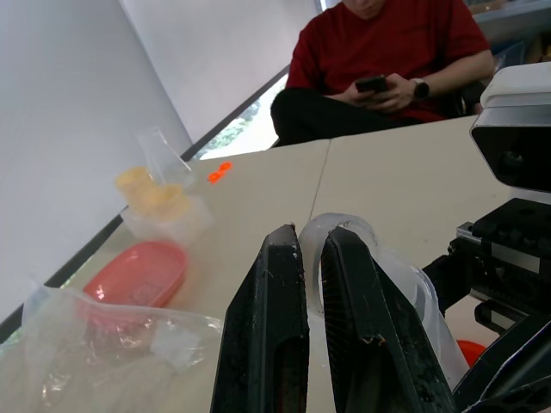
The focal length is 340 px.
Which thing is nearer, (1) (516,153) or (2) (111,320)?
(1) (516,153)

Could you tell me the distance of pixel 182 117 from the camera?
1.004 m

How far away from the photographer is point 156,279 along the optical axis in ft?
1.463

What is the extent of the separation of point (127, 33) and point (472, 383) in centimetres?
101.1

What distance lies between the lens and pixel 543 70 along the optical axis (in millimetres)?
119

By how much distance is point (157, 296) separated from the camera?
0.415 meters

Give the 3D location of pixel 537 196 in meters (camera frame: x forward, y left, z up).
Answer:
(0.142, -0.112, 0.005)

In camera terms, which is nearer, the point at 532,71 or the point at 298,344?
the point at 298,344

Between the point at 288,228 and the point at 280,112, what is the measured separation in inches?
30.42

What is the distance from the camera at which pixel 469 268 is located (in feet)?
0.545

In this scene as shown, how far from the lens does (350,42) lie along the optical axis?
1.023m

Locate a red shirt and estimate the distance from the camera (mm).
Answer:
(384, 43), 982 mm

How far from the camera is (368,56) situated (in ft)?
3.303

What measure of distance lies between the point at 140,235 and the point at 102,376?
0.832 feet

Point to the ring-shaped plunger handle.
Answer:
(312, 251)

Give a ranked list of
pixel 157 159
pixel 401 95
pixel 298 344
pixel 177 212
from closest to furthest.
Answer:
pixel 298 344, pixel 177 212, pixel 157 159, pixel 401 95

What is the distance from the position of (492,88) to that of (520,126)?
0.070 feet

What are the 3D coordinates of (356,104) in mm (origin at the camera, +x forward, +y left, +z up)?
(922, -223, 285)

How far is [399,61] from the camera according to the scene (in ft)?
3.214
